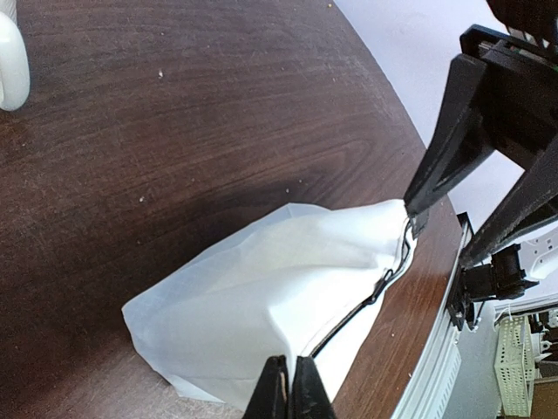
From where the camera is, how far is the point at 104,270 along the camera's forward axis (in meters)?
0.15

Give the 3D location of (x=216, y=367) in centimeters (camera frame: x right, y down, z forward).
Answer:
(-2.9, 6.2, 11.0)

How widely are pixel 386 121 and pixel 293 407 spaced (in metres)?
0.49

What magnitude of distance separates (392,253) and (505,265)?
1.338 ft

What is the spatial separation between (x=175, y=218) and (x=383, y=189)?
0.29m

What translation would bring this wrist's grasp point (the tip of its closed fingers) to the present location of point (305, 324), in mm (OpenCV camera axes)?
(6, -15, 8)

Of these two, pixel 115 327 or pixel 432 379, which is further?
pixel 432 379

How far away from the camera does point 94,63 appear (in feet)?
0.56

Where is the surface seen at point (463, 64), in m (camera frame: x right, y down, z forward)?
(0.081, -0.071, 0.105)

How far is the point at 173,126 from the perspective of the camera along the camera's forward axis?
0.21 m

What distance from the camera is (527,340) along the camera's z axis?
536 mm

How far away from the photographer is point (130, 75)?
0.624 feet

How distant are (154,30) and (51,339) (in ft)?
0.85

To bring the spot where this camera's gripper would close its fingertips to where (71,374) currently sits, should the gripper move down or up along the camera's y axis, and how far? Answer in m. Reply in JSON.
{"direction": "down", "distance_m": 0.032}

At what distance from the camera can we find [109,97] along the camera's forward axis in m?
0.17

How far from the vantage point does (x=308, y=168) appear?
0.959 feet

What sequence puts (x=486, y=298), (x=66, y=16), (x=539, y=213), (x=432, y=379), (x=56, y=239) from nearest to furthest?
(x=539, y=213), (x=56, y=239), (x=66, y=16), (x=432, y=379), (x=486, y=298)

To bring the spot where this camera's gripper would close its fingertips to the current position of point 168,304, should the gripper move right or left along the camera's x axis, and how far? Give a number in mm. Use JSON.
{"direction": "left", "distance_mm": 65}

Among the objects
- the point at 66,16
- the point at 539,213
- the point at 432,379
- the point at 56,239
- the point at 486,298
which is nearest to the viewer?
the point at 539,213

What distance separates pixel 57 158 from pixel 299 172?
0.685ft

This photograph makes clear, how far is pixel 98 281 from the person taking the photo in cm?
14.3

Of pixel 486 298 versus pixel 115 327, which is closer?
pixel 115 327

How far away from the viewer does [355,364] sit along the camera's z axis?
0.839 feet

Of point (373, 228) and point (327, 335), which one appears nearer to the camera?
point (327, 335)

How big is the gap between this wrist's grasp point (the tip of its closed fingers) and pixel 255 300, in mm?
28

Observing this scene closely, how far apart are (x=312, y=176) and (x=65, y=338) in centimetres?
25.1

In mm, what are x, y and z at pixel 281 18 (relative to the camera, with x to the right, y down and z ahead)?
(-8, -293, 364)
